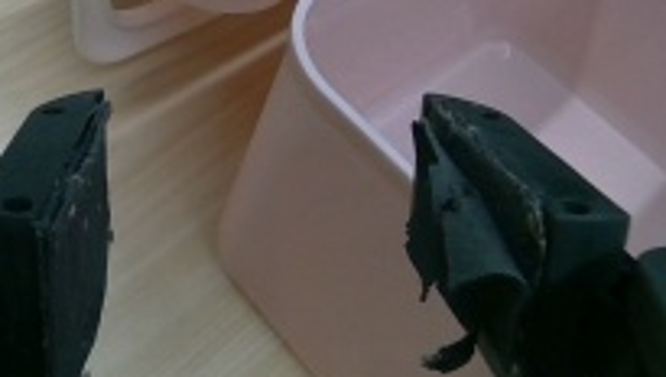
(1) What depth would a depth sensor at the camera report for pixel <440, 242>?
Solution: 9.5 cm
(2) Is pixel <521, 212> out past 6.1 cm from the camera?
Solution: yes
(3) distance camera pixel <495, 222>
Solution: 9.1 cm
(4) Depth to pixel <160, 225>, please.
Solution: 27.0 cm
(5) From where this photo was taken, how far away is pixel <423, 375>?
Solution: 20.6 cm
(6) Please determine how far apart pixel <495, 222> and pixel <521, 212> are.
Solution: 0.6 cm
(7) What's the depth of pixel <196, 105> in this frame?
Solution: 30.2 cm
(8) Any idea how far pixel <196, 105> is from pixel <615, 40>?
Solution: 19.4 cm
